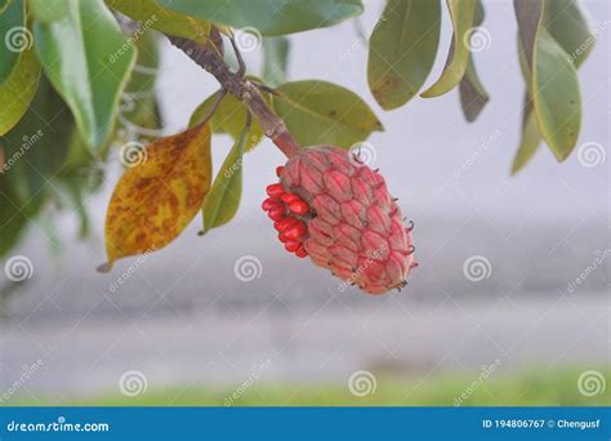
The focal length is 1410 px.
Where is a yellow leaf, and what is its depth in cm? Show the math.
Position in the image: (159, 194)
Endpoints: (102, 270), (209, 125)
Size in pixels = sqrt((209 - 102)^2 + (270 - 125)^2) = 180 px
Real size: about 9.9 cm
Depth = focal length * real size / size in pixels = 1410 * 9.9 / 180 = 77.5 cm
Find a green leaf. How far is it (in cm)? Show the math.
Position in the image: (226, 187)
Endpoints: (205, 232), (246, 127)
Size in pixels = sqrt((246 - 205)^2 + (232 - 127)^2) = 113 px
Real size: about 6.5 cm
Depth = focal length * real size / size in pixels = 1410 * 6.5 / 113 = 81.1 cm
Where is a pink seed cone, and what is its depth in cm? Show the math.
Position in the image: (347, 218)
Endpoints: (297, 155), (401, 286)
Size in pixels = sqrt((401 - 297)^2 + (286 - 155)^2) = 167 px
Real size: about 8.9 cm
Depth = focal length * real size / size in pixels = 1410 * 8.9 / 167 = 75.1 cm
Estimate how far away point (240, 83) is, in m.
0.762
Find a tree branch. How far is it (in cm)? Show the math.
Position in the image: (240, 93)
Endpoints: (168, 36), (298, 150)
Size in pixels = sqrt((298 - 168)^2 + (150 - 36)^2) = 173 px
Real size: about 9.3 cm
Depth = focal length * real size / size in pixels = 1410 * 9.3 / 173 = 75.8 cm
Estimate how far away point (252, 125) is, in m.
0.773
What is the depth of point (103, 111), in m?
0.651
